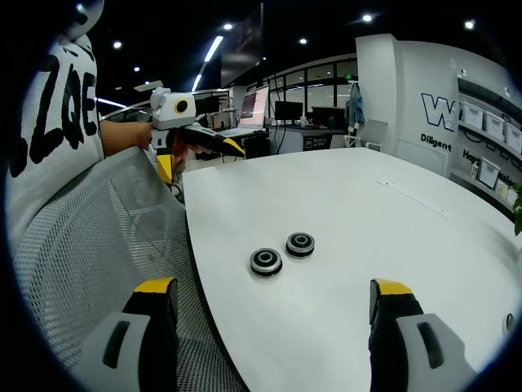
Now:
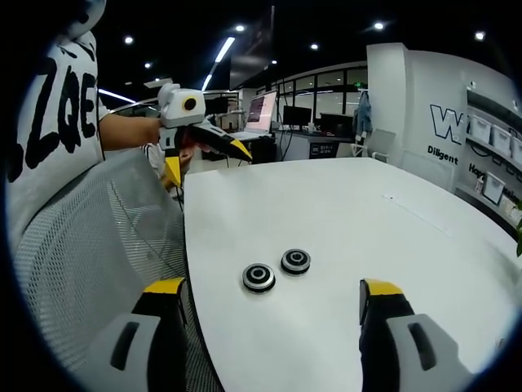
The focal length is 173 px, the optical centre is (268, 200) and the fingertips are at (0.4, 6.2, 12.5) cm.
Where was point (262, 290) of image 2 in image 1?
[270, 274]
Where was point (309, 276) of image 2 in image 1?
[314, 258]
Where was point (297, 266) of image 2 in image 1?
[302, 248]
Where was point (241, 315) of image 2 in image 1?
[251, 299]
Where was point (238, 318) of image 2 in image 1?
[248, 302]
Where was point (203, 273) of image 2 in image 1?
[211, 260]
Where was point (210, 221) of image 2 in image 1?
[209, 213]
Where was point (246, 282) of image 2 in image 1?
[254, 266]
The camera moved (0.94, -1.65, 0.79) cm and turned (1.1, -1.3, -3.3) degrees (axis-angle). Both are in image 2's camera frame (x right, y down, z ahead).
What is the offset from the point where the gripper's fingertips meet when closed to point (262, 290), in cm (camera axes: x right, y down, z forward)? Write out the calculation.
In image 1: (270, 274)
Lens distortion: too large to triangulate
Depth by eye ≈ 20.0 cm
Right of the camera ≈ -0.8 cm
Down from the camera ≈ 11.6 cm
Offset = (right, down, depth) - fingertips = (-0.8, 11.6, 20.0) - (0.4, 6.2, 12.5) = (-1.2, 5.4, 7.5) cm
Between the fingers? no
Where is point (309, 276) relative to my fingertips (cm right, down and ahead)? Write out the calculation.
In image 1: (314, 258)
Lens distortion: too large to triangulate
Depth by eye ≈ 23.1 cm
Right of the camera ≈ 5.9 cm
Down from the camera ≈ 11.1 cm
Offset = (right, down, depth) - fingertips = (5.9, 11.1, 23.1) - (0.4, 6.2, 12.5) = (5.5, 4.9, 10.6) cm
Between the fingers? no
